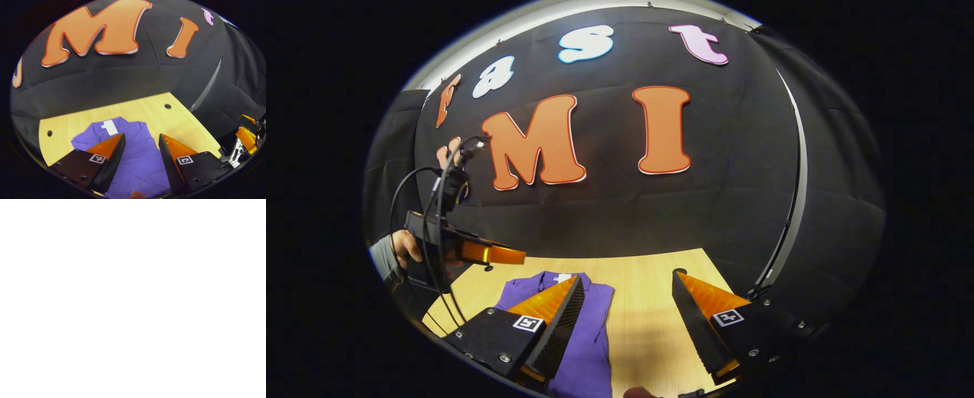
### Which would the camera see as farther away: point (118, 45) or the light wooden table seen at (178, 124)?
light wooden table seen at (178, 124)

### Estimate the distance between the camera and the white neck label seen at (109, 126). Answer in centimetres.
46.7

### What's the range from the camera to the purple garment seen at (138, 157) (centimetres)?
32.0

### What's the depth of point (169, 162) in this frame (centimetres)?
6.3

